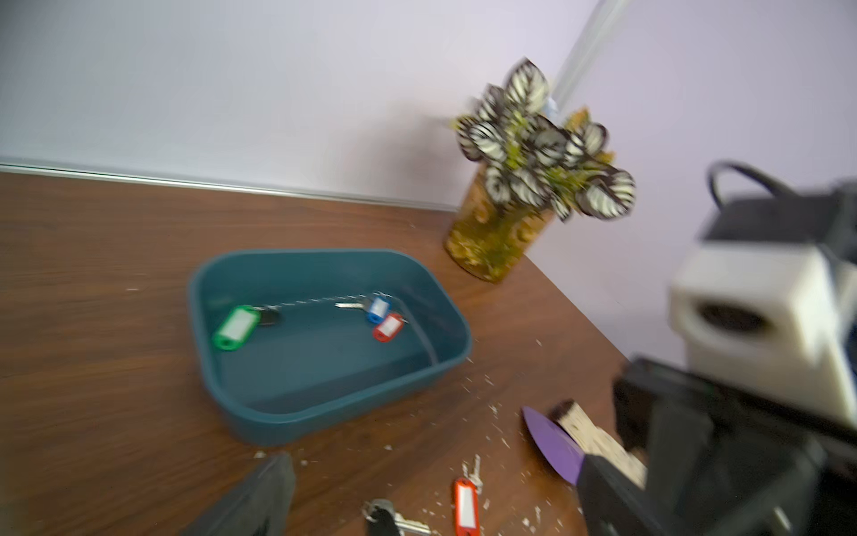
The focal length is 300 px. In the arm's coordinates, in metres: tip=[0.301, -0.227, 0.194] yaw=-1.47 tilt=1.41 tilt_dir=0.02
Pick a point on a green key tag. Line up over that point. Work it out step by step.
Green key tag: at (233, 332)
Spot straight below the gripper: below the picture
Offset right in the picture ≈ -0.121 m
Offset up in the picture ≈ 0.153 m
Picture right, in the arm's axes = (cos(yaw), sin(yaw)) = (cos(-1.47), sin(-1.47)) = (0.101, -0.995)
Picture up, in the arm's axes = (-sin(yaw), cos(yaw)) = (0.995, 0.101)
Move = offset right · picture right + offset up · picture up = -0.121 · (0.101, -0.995) + 0.153 · (0.995, 0.101) = (0.140, 0.136) m
Target = tip + move = (0.301, -0.227) + (0.140, 0.136) = (0.441, -0.091) m
Length of the move = √(0.140² + 0.136²) = 0.195 m
Already lined up (within 0.02 m)? 0.195 ≥ 0.02, so no
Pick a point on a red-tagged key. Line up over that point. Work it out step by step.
Red-tagged key: at (388, 328)
Spot straight below the gripper: below the picture
Offset right in the picture ≈ 0.022 m
Offset up in the picture ≈ 0.218 m
Picture right, in the arm's axes = (cos(yaw), sin(yaw)) = (cos(-1.47), sin(-1.47)) = (0.101, -0.995)
Picture up, in the arm's axes = (-sin(yaw), cos(yaw)) = (0.995, 0.101)
Move = offset right · picture right + offset up · picture up = 0.022 · (0.101, -0.995) + 0.218 · (0.995, 0.101) = (0.219, 0.000) m
Target = tip + move = (0.301, -0.227) + (0.219, 0.000) = (0.520, -0.227) m
Length of the move = √(0.219² + 0.000²) = 0.219 m
Already lined up (within 0.02 m)? 0.219 ≥ 0.02, so no
